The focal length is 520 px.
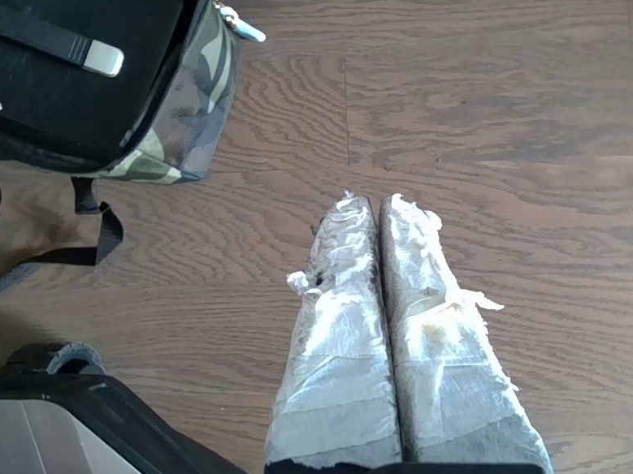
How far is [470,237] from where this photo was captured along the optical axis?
1.906 feet

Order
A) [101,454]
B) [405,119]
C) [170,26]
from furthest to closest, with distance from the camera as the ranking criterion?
[405,119], [170,26], [101,454]

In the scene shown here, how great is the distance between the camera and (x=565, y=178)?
573mm

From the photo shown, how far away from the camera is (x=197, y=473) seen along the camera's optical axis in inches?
15.93

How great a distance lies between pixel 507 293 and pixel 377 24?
0.338 metres

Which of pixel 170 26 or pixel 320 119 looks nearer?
pixel 170 26

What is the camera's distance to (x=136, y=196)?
0.624m

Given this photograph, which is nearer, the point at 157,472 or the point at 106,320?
the point at 157,472

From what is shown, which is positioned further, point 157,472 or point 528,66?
point 528,66

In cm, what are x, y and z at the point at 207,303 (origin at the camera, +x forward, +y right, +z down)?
(60.8, -12.5, 7.8)

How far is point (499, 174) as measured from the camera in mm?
581

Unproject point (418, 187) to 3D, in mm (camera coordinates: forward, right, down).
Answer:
(590, 114, -56)

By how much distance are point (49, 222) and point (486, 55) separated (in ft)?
1.786

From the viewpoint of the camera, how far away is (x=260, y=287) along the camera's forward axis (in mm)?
603

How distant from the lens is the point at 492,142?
23.01 inches

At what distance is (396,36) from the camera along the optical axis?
60.3 cm

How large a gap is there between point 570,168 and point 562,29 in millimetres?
157

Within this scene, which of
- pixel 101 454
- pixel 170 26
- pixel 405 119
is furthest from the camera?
pixel 405 119

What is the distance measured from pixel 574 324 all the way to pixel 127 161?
0.486m

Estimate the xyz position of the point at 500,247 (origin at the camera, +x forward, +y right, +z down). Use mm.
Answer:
(577, 203, 12)

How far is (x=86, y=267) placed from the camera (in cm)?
62.4

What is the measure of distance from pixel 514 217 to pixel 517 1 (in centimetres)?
24.5

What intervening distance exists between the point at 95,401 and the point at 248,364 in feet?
0.760
